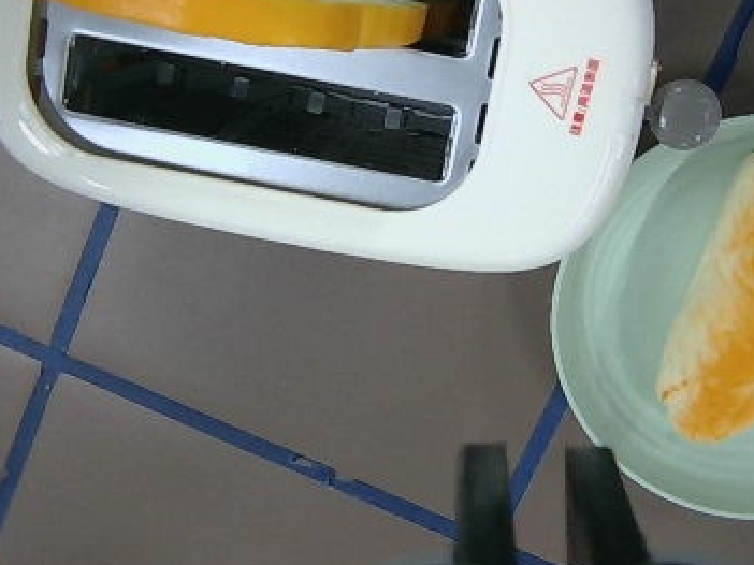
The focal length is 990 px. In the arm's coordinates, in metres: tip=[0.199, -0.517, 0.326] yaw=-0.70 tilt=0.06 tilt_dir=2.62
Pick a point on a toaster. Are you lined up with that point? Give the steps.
Toaster: at (469, 147)
Spot straight below the gripper: (531, 271)
Error right in the image ≈ -0.020 m
Error up in the image ≈ 0.042 m
Image right, in the arm's axes = (cos(yaw), sin(yaw)) = (cos(-0.70), sin(-0.70)) = (0.765, -0.644)
Image up, in the arm's axes = (-sin(yaw), cos(yaw)) = (0.644, 0.765)
Move = error right * image right + error up * image up = -0.020 * (0.765, -0.644) + 0.042 * (0.644, 0.765) = (0.012, 0.045) m
New position = tip + move = (0.199, -0.517) + (0.012, 0.045) = (0.211, -0.472) m
Distance to move = sqrt(0.012^2 + 0.045^2) = 0.047 m
Lined up (within 0.02 m)? 0.047 >= 0.02, so no
